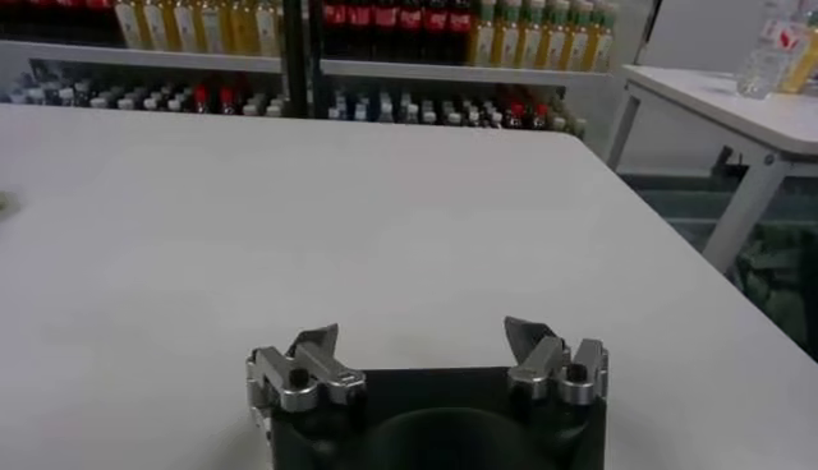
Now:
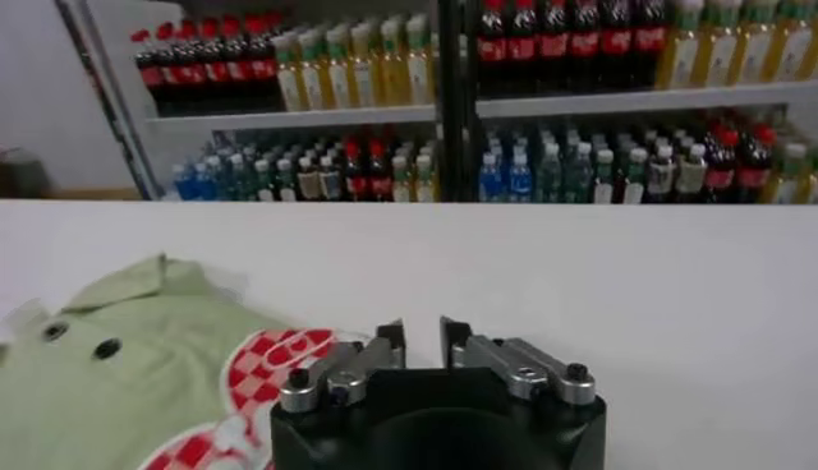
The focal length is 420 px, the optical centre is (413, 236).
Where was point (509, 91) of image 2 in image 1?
[349, 53]
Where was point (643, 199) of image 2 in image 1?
hidden
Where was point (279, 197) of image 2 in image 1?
hidden
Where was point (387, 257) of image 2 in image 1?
[212, 145]
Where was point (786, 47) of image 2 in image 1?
[550, 43]
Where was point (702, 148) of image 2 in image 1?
[500, 116]
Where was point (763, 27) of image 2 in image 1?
[536, 26]
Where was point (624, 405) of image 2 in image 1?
[344, 206]
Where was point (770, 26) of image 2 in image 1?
[540, 25]
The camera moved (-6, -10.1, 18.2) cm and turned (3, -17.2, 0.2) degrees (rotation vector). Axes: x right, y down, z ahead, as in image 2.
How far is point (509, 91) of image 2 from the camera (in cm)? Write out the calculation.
Same point in image 1: (349, 53)
Lens distortion: small
Without the rotation = (349, 53) rotated by (-3, 17.2, -0.2) degrees = (475, 79)
Shift in x = 475 - 509 = -34 px
Pixels from centre = 475 - 413 = 62 px
Depth = (focal length × move right - pixels from centre × move ahead) / shift = (420 × (-6) - 62 × 18.2) / (-34) = (-2520 - 1128.4) / (-34) = -3648.4 / (-34) = 107.3 cm
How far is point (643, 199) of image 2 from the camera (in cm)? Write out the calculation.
Same point in image 1: hidden, so can't triangulate
Depth by eye ≈ 111.5 cm
